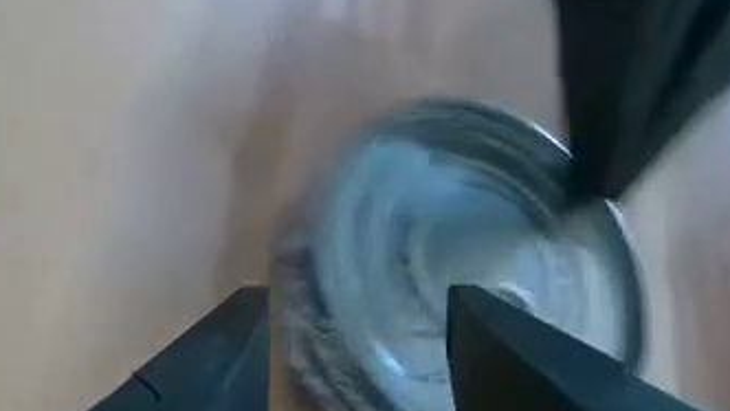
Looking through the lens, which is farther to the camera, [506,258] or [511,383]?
[506,258]

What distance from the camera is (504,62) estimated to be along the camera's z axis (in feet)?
0.805

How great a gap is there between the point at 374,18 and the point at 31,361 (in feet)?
0.472

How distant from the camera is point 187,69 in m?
0.188

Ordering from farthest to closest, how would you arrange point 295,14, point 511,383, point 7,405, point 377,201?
point 295,14 > point 377,201 > point 7,405 > point 511,383

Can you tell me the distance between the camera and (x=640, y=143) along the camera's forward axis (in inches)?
6.72

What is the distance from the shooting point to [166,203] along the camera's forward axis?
17.0 cm

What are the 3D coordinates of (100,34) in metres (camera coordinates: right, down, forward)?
(-0.069, -0.045, 0.181)

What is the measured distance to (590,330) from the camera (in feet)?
0.565

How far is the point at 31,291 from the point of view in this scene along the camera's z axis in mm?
147

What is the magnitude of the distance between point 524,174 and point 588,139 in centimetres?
1.7

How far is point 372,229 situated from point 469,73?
95 mm

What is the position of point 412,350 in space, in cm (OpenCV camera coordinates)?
(1.0, 3.1, 15.4)

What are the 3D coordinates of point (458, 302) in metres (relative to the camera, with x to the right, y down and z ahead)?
(0.013, 0.014, 0.103)

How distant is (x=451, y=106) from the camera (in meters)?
0.177

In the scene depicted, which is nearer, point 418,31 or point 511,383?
point 511,383

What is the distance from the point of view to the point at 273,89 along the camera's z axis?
199mm

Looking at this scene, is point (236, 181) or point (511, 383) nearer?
point (511, 383)

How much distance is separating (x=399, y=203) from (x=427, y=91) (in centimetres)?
6.9

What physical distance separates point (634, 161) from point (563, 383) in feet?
0.359

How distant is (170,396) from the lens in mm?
69

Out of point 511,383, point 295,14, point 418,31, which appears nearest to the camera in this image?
point 511,383

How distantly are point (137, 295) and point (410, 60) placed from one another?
0.115m
